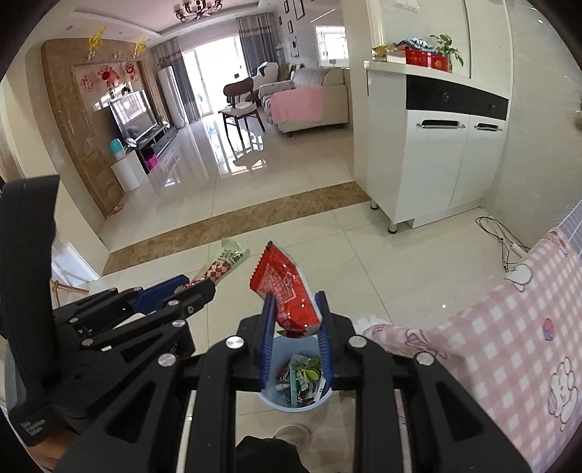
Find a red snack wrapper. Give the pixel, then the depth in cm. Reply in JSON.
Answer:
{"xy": [287, 291], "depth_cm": 11.4}

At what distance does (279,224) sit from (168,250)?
2.486 ft

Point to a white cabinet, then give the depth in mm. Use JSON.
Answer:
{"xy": [436, 145], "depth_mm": 778}

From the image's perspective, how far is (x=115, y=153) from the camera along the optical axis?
2030 millimetres

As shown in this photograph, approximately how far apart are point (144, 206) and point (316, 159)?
5.689ft

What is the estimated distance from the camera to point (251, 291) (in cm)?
101.5

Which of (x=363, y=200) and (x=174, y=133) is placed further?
(x=174, y=133)

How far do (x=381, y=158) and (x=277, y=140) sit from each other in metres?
1.696

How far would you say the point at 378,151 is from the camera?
1010 millimetres

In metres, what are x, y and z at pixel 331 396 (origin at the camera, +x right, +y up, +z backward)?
(0.136, -0.546, -0.654)

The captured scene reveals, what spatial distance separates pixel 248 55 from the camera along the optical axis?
146.86 inches

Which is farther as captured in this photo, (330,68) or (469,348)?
(330,68)

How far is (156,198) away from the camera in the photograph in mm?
1938

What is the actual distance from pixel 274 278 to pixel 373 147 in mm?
1140

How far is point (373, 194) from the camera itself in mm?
1217

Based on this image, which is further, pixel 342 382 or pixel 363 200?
pixel 363 200

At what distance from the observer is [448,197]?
3.409 feet

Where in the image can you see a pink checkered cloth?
[491, 346]

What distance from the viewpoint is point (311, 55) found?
2564 mm

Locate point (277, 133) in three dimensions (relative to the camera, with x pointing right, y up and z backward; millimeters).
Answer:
(-192, 1376, -2568)
